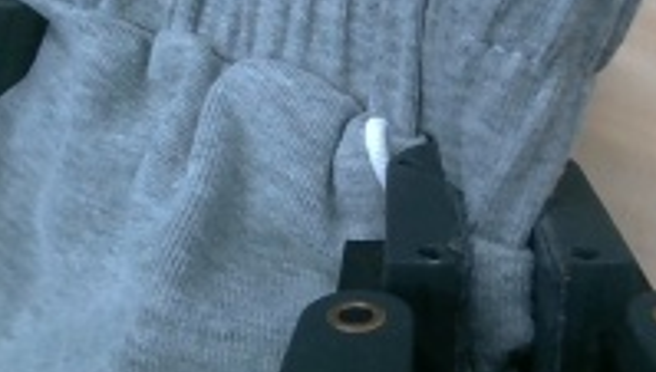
Which one's further back, the spot at pixel (525, 271) or the spot at pixel (614, 195)? Of the spot at pixel (525, 271) and the spot at pixel (614, 195), the more remote from the camera is the spot at pixel (614, 195).
When you look at this photo, can you tell me which of the two, the spot at pixel (380, 80) or the spot at pixel (529, 274), is positioned farther away from the camera that took it? When the spot at pixel (380, 80) and the spot at pixel (529, 274) are compared by camera distance, the farther is the spot at pixel (380, 80).
What is the true 3D distance from the spot at pixel (426, 195) to the spot at pixel (614, 195)? Measured in 3D, the distance from the spot at pixel (426, 195) to the spot at pixel (614, 195) is 7cm.
the spot at pixel (426, 195) further from lens than the spot at pixel (173, 186) no
How far off is the spot at pixel (611, 301) from whoever took this picture? From the look of it, the spot at pixel (611, 301) is 7cm from the camera.
dist the spot at pixel (380, 80) to the spot at pixel (525, 271)? The straight-line distance between the spot at pixel (380, 80) and the spot at pixel (525, 271) is 4cm.
